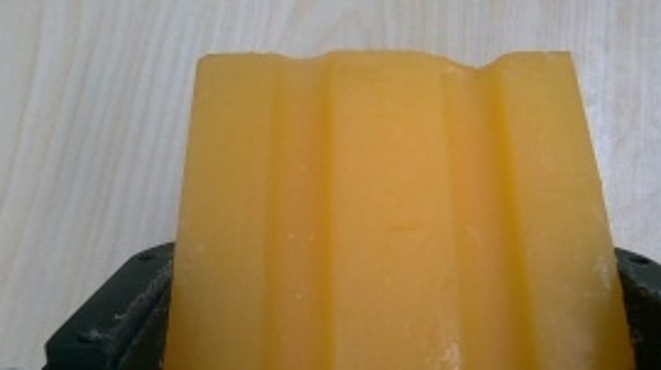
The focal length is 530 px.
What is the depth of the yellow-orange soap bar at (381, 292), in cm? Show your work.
Actual span ≈ 6.7 cm
Endpoints: (175, 292), (618, 292)
Apparent span = 618 - 175 = 443 px
Depth = focal length * actual span / apparent span = 530 * 6.7 / 443 = 8.0 cm
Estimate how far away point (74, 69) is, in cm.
20.4
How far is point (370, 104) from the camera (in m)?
0.09
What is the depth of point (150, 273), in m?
0.08
